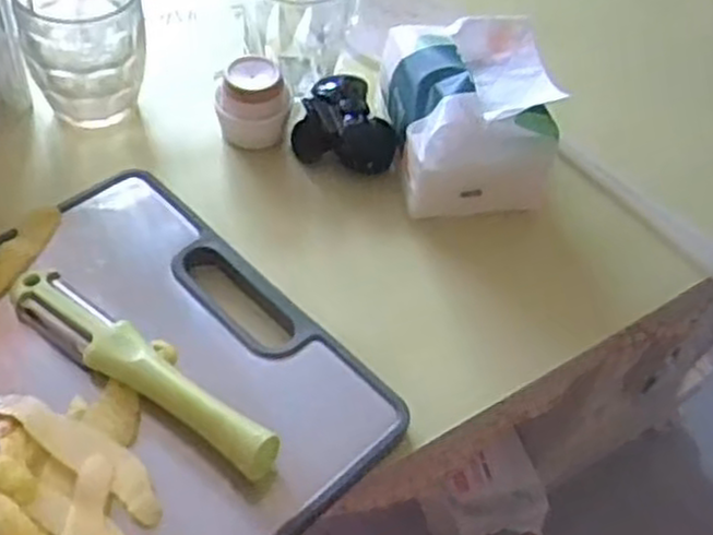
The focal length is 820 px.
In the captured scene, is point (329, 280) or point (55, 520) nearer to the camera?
point (55, 520)

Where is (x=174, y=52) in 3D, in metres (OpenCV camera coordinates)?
(-0.135, -0.159, 0.613)

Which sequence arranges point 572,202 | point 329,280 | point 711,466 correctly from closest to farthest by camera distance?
point 329,280, point 572,202, point 711,466

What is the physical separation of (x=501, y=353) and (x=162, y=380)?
197 millimetres

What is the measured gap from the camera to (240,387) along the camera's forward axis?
44.6cm

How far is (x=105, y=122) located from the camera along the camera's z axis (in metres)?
0.574

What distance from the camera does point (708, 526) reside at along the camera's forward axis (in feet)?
3.448

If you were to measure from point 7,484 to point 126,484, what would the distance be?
53mm

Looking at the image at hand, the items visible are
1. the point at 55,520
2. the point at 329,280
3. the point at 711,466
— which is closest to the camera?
the point at 55,520

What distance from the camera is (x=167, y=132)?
0.580 metres

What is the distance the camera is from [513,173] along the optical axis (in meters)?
0.531

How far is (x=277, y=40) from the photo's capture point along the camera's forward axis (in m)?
0.623

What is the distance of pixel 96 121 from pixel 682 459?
83.5 centimetres

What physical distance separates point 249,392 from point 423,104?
21.4cm

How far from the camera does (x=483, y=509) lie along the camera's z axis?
76.1cm

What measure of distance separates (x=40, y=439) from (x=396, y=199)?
0.265m

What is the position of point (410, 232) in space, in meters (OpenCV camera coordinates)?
(0.035, -0.023, 0.533)

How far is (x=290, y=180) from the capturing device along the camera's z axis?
0.558m

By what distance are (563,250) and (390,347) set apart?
5.48 inches

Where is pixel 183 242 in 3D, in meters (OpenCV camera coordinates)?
(-0.103, -0.015, 0.493)

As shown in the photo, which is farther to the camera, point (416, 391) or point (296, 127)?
point (296, 127)

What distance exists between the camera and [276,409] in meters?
0.438

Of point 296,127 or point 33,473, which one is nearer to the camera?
point 33,473
